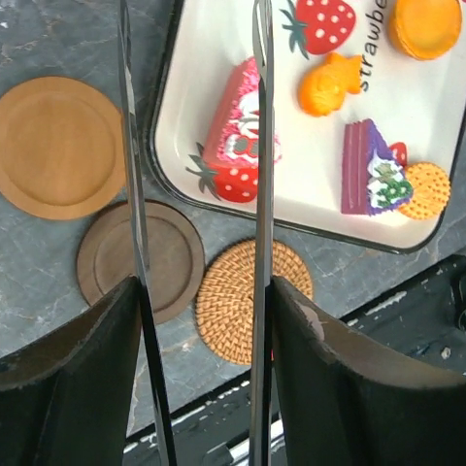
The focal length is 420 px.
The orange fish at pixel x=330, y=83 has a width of three centimetres.
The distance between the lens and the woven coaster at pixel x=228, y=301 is thirty-one centimetres.
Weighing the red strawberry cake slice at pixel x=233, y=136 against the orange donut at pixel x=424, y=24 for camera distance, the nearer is the red strawberry cake slice.
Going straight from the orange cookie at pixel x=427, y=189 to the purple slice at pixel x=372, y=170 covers seven centimetres.
